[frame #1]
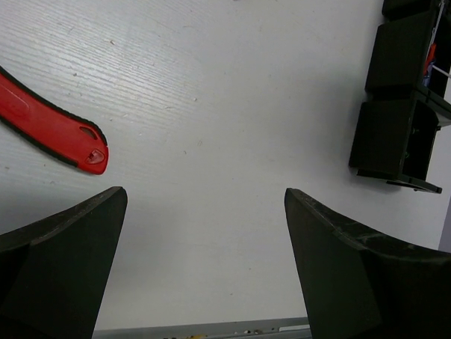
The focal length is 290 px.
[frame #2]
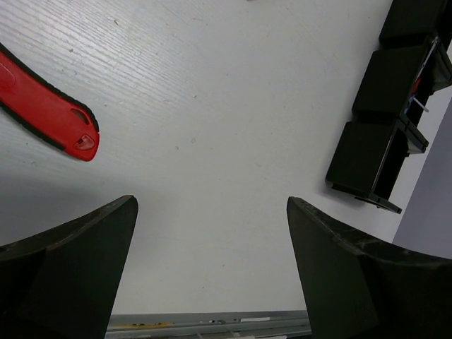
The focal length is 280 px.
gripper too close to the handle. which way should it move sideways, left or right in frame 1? right
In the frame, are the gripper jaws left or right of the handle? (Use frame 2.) right
